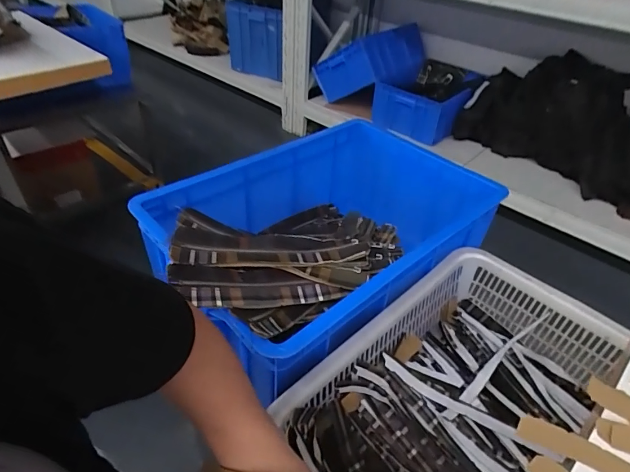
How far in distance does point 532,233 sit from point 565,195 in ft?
0.759

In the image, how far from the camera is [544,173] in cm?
174.9

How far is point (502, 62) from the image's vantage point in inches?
81.69

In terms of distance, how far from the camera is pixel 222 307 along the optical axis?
44.1 cm

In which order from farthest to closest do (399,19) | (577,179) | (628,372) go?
(399,19) → (577,179) → (628,372)

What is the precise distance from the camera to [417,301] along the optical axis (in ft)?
1.879

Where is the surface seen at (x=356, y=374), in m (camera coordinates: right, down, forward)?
(0.053, 0.175, 0.513)

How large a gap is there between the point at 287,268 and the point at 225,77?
2.154 metres

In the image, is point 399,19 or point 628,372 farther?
point 399,19

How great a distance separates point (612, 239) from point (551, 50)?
916 millimetres

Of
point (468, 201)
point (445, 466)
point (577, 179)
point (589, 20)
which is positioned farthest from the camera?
point (577, 179)

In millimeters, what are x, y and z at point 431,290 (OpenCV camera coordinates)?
(175, 82, 610)

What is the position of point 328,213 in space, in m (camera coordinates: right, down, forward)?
(0.029, -0.050, 0.892)

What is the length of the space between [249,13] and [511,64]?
1.365m

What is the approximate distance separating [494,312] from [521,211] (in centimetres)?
114.7

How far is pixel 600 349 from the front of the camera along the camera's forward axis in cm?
57.2

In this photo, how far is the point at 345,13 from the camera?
2.592 m

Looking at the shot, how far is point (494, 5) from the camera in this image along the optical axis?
60.99 inches

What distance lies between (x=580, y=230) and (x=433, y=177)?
3.708 ft

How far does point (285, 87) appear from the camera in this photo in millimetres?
2172

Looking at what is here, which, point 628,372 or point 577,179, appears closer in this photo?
point 628,372

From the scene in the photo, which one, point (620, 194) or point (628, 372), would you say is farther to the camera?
point (620, 194)

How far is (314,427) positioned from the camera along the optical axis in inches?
18.90
